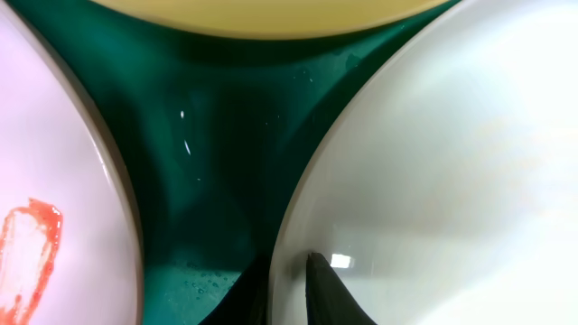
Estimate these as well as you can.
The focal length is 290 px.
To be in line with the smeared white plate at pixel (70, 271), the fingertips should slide 67 millimetres left.
